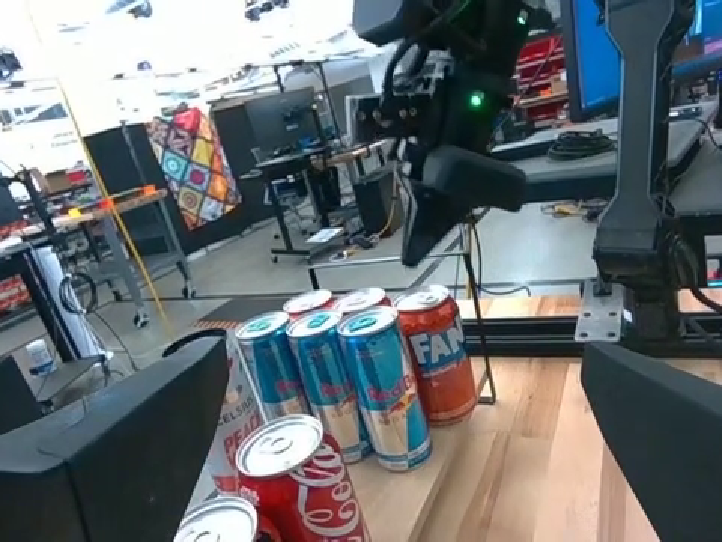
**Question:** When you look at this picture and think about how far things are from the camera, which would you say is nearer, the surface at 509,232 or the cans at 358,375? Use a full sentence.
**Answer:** The nearer to the camera, of the surface at 509,232 and the cans at 358,375, is the cans at 358,375.

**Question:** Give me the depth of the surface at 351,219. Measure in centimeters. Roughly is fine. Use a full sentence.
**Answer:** The surface at 351,219 lies at roughly 485 centimeters from the camera.

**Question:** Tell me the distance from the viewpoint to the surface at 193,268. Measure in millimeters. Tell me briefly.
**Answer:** The depth of the surface at 193,268 is 5119 millimeters.

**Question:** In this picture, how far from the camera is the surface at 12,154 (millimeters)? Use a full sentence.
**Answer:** The camera is separated from the surface at 12,154 by 4502 millimeters.

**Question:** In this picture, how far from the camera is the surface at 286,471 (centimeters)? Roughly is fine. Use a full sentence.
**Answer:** The camera is separated from the surface at 286,471 by 26 centimeters.

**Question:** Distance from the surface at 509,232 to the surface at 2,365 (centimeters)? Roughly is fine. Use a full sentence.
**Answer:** The Euclidean distance from the surface at 2,365 to the surface at 509,232 measures 328 centimeters.

